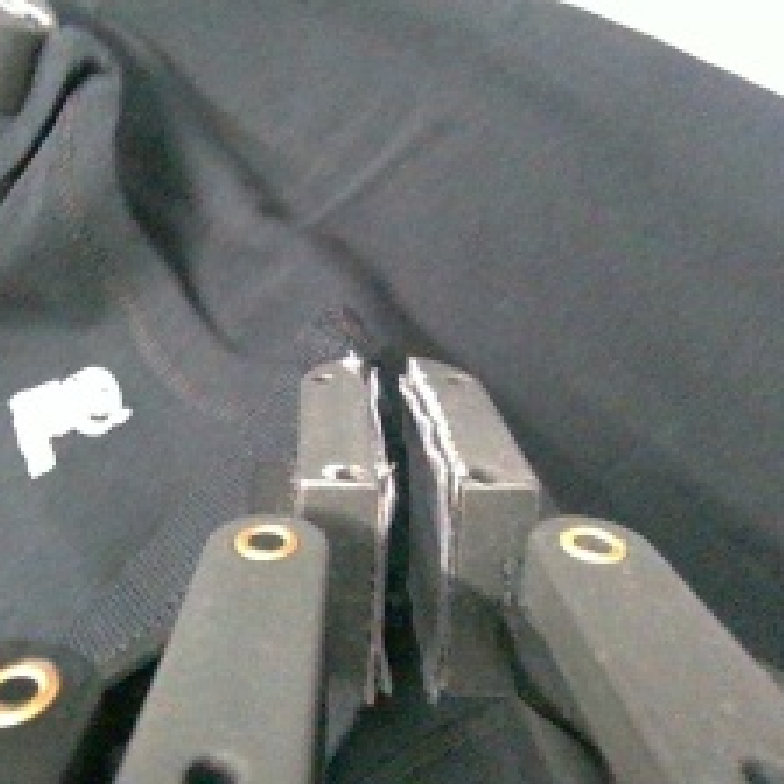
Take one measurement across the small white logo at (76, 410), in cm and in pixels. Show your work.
True span ≈ 2.7 cm
Opposite edges: (20, 439), (120, 389)
Apparent span = √((120 - 20)² + (439 - 389)²) = 112 px
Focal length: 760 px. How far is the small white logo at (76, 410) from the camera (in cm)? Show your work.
Depth = focal length · true span / apparent span = 760 · 2.7 / 112 = 18.3 cm
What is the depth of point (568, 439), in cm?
14.3
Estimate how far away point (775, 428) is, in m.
0.130
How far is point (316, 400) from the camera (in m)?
0.104
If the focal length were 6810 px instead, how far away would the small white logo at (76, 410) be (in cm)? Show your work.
Depth = focal length · true span / apparent span = 6810 · 2.7 / 112 = 164.2 cm
